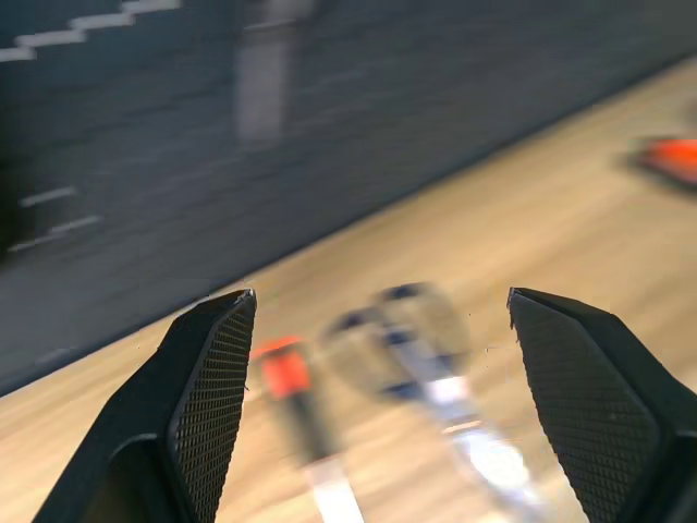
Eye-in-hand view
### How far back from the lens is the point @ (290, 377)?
32 centimetres

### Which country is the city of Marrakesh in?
Morocco

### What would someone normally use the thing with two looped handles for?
Cutting things like paper

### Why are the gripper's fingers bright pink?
They aren't pink; they're black.

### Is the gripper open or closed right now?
Open

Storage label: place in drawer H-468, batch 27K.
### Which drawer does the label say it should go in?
H-468

